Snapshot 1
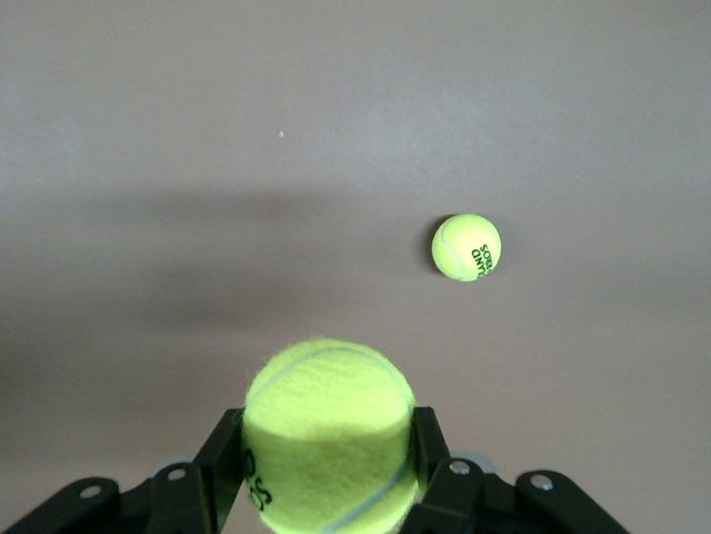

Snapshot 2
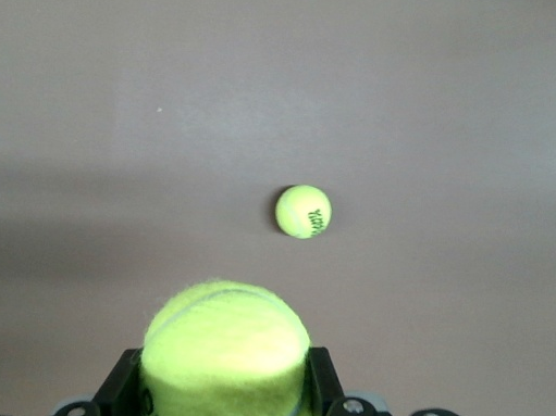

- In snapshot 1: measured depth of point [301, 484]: 125 millimeters.
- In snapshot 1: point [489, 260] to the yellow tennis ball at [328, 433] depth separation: 285 millimeters.
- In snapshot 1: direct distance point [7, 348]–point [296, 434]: 507 millimeters.
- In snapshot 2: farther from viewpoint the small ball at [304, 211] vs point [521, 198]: Point [521, 198].
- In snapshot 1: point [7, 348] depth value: 472 millimeters.
